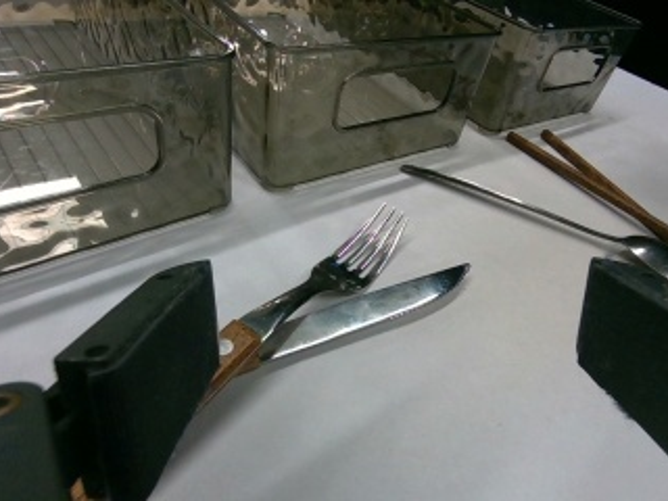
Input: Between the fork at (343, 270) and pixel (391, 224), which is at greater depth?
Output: Pixel (391, 224)
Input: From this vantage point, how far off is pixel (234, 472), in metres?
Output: 0.139 metres
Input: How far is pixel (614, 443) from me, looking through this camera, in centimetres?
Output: 16.0 centimetres
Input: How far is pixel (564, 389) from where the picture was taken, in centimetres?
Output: 17.5 centimetres
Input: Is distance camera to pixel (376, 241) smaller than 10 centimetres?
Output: No
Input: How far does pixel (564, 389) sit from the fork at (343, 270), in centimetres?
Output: 10.4 centimetres
